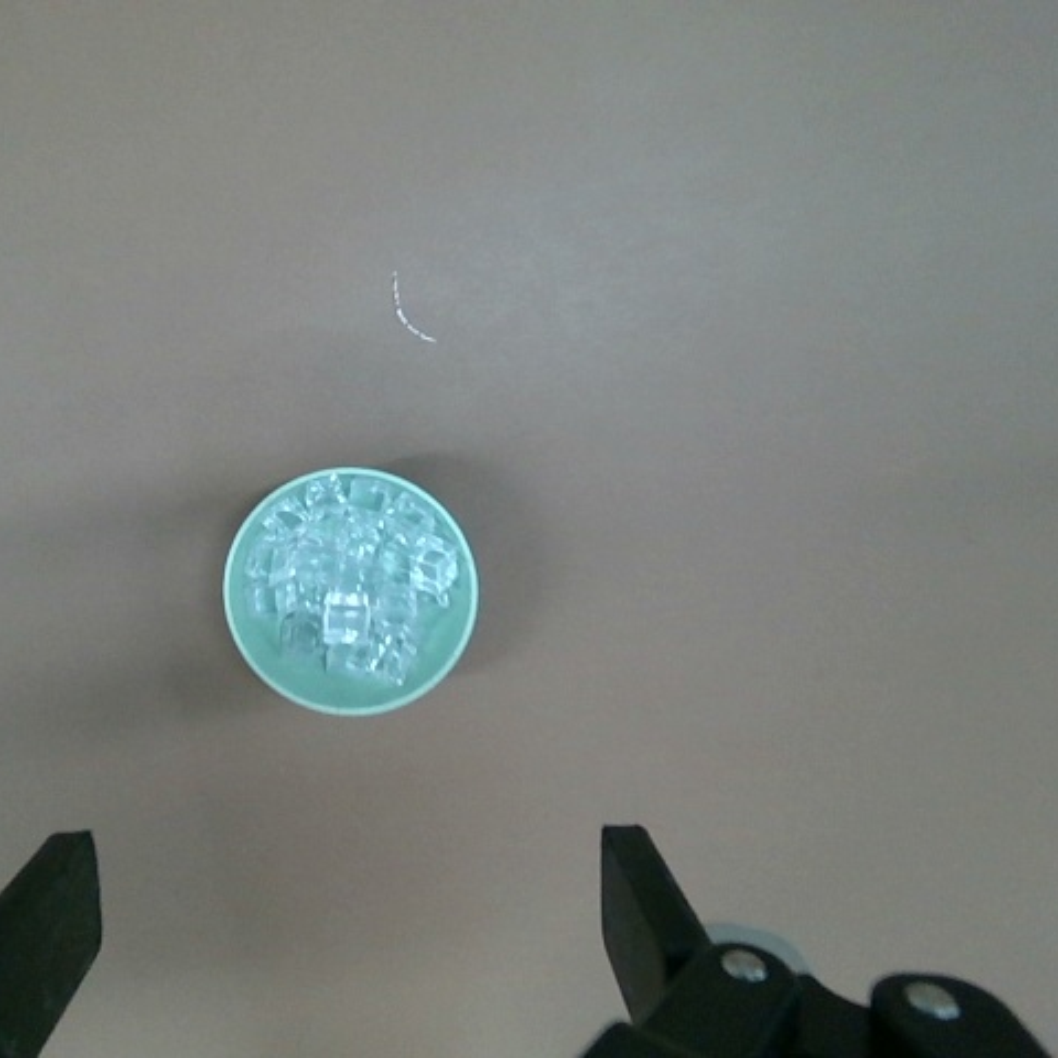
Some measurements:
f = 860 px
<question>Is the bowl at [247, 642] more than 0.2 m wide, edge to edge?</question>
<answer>no</answer>
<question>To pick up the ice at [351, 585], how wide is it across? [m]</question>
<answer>0.103 m</answer>
